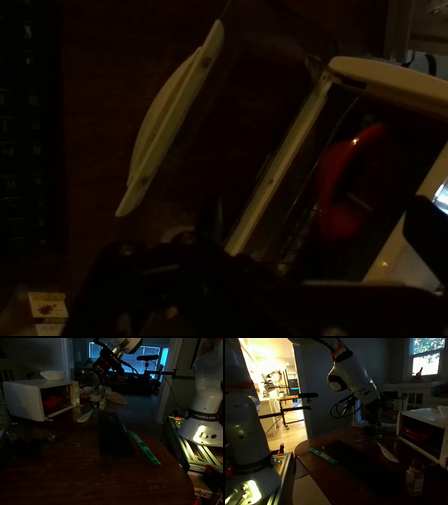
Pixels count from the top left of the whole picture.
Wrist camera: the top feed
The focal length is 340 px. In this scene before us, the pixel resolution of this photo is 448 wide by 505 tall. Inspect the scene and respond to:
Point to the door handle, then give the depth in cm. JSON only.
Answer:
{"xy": [166, 125], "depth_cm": 30.5}

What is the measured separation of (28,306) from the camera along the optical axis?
0.314 metres

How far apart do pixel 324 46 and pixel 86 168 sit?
31.5 centimetres

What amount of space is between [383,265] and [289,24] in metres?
0.275

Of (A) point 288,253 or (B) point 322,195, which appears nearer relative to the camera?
(B) point 322,195

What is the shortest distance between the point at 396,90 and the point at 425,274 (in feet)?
0.687

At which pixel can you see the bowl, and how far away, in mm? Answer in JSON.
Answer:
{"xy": [334, 170], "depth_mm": 350}

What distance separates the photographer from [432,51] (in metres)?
0.457

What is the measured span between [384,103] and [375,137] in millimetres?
45

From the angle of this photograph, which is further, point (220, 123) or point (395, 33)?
point (395, 33)

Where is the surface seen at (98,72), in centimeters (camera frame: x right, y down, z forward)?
(-10.3, -8.0, 29.3)

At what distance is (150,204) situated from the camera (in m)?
0.376

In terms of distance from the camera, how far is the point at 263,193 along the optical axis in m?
0.430

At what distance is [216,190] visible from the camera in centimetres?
42.1

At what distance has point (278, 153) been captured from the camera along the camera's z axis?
41.7 centimetres

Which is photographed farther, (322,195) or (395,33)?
(395,33)

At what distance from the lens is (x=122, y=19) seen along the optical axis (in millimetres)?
286

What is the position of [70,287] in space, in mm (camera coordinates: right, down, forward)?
(-156, 123, 361)

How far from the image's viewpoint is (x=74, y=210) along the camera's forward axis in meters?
0.330
